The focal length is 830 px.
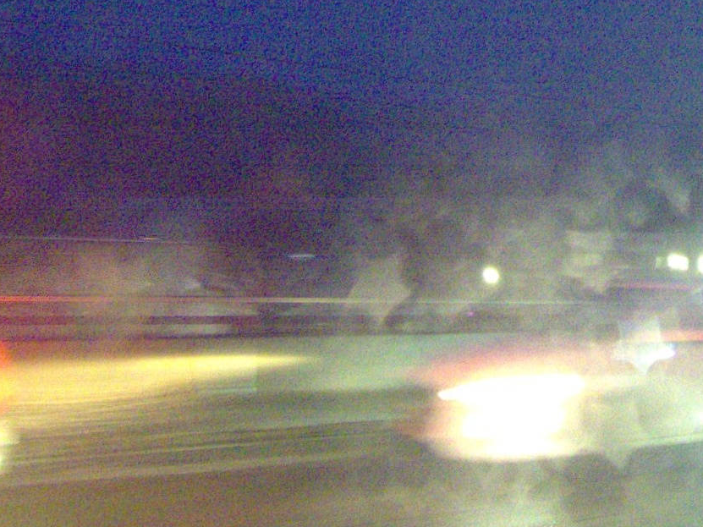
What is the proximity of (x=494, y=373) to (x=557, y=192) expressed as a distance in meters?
72.0

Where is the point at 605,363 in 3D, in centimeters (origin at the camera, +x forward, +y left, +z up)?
(597, -189, -72)

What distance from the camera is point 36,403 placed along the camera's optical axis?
707 cm

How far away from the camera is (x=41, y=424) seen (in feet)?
23.2

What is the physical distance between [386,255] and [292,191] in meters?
4.78

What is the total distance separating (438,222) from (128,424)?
29582 millimetres

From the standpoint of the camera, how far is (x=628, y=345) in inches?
240

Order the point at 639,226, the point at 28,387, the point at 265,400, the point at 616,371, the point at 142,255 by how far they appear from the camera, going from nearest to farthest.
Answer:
the point at 616,371, the point at 28,387, the point at 265,400, the point at 142,255, the point at 639,226

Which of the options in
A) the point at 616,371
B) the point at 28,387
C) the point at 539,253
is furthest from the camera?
the point at 539,253

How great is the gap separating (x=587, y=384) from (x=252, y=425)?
3.07 metres

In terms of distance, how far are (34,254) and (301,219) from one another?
65.9 ft

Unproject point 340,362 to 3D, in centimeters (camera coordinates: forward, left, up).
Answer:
(794, 7, -90)

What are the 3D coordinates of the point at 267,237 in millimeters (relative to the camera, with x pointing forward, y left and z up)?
(36299, 3367, 1058)

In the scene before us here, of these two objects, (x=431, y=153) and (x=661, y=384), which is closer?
(x=661, y=384)

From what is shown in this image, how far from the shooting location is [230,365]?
24.9 ft

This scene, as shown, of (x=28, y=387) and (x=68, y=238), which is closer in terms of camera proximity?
(x=28, y=387)

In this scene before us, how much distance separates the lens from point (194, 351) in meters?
7.48

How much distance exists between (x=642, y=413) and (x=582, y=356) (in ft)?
2.03

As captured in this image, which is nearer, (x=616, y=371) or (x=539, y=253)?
(x=616, y=371)

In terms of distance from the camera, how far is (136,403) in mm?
7268

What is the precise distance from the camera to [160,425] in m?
7.18

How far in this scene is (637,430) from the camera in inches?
235

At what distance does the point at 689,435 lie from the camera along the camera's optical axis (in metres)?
6.24
